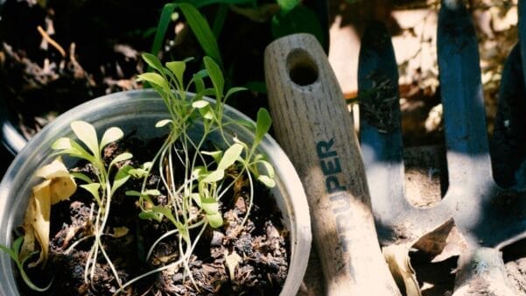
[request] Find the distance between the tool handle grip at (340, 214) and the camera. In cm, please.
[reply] 45.2
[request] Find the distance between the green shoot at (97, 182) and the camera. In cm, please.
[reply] 44.4
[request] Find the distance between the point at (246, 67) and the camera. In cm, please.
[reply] 49.1
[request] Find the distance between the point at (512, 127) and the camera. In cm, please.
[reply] 49.1
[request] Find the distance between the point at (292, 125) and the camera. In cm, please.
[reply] 45.6
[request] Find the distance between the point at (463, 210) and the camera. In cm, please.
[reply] 47.0
